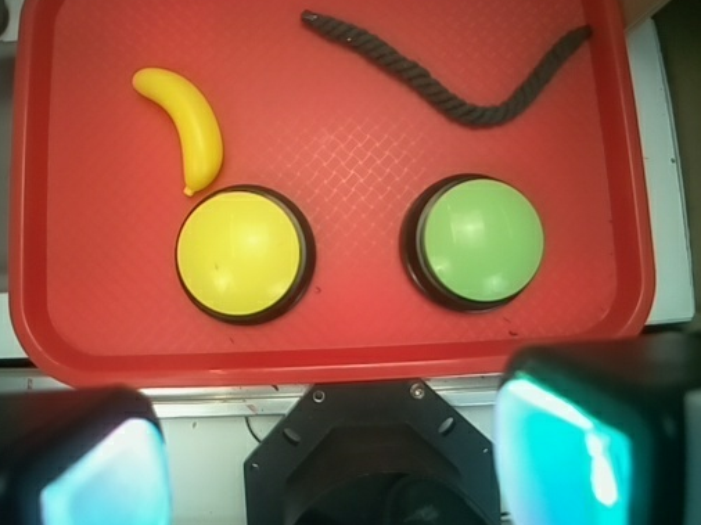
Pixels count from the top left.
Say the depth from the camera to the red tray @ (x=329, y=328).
Looks like 29.5 centimetres.
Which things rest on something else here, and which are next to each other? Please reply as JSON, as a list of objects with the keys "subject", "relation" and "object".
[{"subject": "banana", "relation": "on", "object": "red tray"}, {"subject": "rope", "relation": "on", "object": "red tray"}, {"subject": "yellow button", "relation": "on", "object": "red tray"}, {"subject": "green button", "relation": "on", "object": "red tray"}, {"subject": "banana", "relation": "next to", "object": "yellow button"}]
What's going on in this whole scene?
A red tray with rounded corners sits on a light surface, seen from above. On it are a yellow banana that looks like a toy, a dark twisted rope, and two domed buttons, one yellow and one green, with dark bases. Black gripper parts are visible at the bottom edge, with a bright cyan glow on the right one.
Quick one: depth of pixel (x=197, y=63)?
About 30.2 centimetres from the camera.
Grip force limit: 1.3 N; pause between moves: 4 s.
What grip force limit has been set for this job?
1.3 N
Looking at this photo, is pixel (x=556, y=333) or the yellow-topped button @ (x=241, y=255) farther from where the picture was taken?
I'd go with pixel (x=556, y=333).
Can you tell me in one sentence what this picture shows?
A robot's gripper is over a red tray that holds a toy banana, a dark piece of rope and two round push buttons.
